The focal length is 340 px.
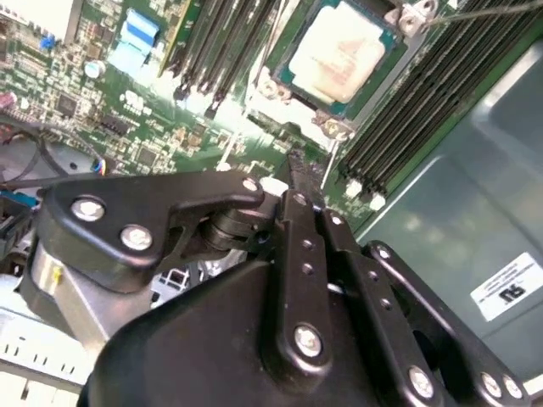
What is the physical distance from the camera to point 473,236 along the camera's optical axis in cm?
16.7

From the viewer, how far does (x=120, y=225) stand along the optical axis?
0.071m

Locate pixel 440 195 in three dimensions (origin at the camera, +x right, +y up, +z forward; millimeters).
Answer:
(102, 4, 201)

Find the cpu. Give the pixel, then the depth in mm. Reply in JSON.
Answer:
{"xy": [339, 55], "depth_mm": 187}

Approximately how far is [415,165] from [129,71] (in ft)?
0.627

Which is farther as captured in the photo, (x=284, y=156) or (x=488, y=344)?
(x=284, y=156)

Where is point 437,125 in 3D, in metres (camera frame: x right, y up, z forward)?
(0.106, 0.049, 0.212)

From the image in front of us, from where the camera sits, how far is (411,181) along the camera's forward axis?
0.231 metres

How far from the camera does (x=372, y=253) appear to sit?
11.7cm

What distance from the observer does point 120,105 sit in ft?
0.709

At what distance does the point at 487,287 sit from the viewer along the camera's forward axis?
0.483ft

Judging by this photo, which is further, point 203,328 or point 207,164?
point 207,164

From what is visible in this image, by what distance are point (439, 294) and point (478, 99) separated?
0.123 metres

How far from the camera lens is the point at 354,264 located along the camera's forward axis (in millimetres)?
97

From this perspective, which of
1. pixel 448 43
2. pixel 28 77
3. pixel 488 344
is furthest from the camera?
pixel 28 77

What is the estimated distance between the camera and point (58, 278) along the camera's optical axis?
7.1 cm

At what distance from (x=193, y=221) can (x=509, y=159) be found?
6.39 inches

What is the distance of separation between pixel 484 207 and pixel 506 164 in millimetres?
24
